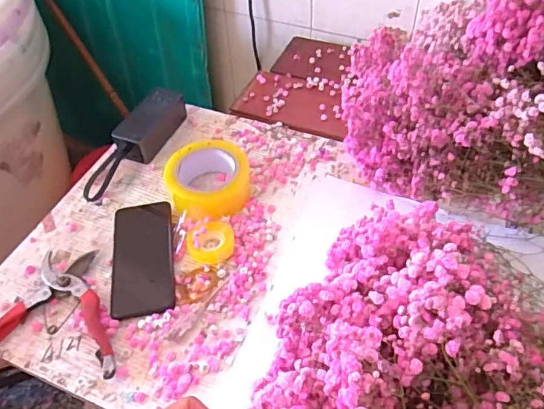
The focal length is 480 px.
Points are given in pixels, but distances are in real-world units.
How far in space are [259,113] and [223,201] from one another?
227mm

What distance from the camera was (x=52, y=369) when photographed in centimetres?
52.9

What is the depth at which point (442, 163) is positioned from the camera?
631mm

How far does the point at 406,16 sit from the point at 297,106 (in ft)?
0.91

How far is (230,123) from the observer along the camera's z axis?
2.617ft

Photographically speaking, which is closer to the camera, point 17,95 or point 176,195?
point 176,195

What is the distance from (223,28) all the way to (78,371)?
833 millimetres

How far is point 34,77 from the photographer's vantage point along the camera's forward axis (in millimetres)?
1020

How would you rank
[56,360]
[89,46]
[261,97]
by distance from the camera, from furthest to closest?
[89,46], [261,97], [56,360]

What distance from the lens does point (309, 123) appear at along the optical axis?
78.3 centimetres

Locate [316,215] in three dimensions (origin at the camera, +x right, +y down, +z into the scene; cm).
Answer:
(6.1, 1.4, 65.5)

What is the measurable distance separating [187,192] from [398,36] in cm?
46.6

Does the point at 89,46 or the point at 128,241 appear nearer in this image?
the point at 128,241

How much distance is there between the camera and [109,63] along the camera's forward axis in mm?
1334

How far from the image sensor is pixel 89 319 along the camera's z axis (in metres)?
0.55

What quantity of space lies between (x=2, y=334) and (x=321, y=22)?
0.78 m

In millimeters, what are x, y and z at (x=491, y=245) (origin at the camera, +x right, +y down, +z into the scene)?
(265, 50, 577)

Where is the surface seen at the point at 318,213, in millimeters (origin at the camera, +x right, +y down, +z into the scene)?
(64, 13, 657)

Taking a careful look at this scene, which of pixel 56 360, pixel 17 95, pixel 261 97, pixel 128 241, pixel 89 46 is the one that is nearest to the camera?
pixel 56 360

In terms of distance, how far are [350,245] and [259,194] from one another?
245mm

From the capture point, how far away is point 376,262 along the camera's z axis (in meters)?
0.43

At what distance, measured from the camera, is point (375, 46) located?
807 mm

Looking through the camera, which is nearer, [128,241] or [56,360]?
[56,360]
